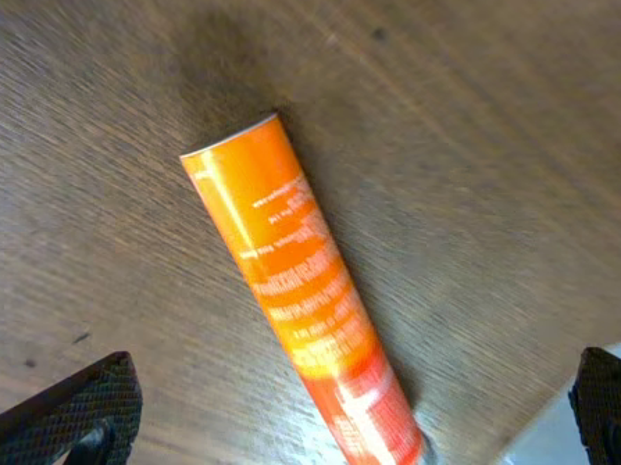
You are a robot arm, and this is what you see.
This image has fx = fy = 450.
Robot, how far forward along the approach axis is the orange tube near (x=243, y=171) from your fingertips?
37 mm

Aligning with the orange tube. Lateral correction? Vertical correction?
Left 29 mm, up 32 mm

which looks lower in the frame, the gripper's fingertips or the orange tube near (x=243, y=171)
The gripper's fingertips

